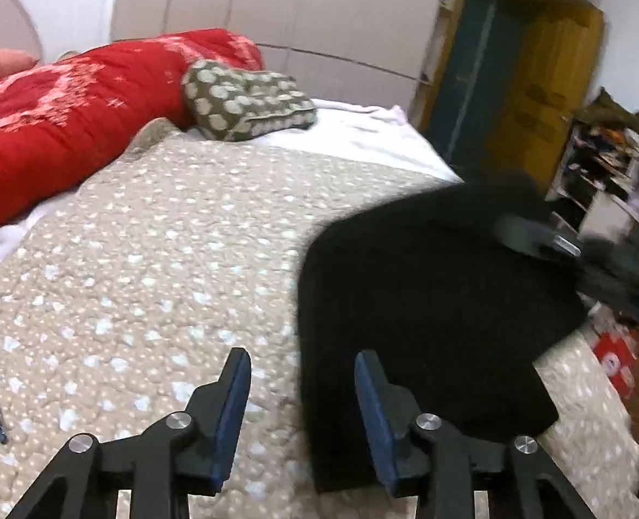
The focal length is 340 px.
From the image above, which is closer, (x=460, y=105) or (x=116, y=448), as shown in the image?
(x=116, y=448)

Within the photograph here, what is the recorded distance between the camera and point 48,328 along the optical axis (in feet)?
0.71

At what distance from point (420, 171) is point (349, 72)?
4.867 feet

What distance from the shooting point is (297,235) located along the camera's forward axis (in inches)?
16.44

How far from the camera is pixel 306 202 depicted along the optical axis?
496 millimetres

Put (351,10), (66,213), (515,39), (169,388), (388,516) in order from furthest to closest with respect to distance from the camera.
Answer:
(515,39) → (351,10) → (66,213) → (169,388) → (388,516)

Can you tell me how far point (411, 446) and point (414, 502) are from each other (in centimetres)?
16.6

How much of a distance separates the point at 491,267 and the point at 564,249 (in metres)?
0.04

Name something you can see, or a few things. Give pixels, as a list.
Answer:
- shelf clutter [605,158]

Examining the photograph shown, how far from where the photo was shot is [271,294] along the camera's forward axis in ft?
1.05

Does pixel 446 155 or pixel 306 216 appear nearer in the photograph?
pixel 306 216

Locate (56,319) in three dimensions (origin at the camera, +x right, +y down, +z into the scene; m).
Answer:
(-0.233, 0.050, 0.228)

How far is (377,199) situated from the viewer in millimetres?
567

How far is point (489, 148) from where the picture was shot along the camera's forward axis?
120.95 inches

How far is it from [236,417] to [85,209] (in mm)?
413

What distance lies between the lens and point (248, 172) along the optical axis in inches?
21.25

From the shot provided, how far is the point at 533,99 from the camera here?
2.33 m

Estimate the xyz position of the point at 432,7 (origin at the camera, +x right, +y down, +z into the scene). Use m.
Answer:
(0.750, -1.639, 1.628)
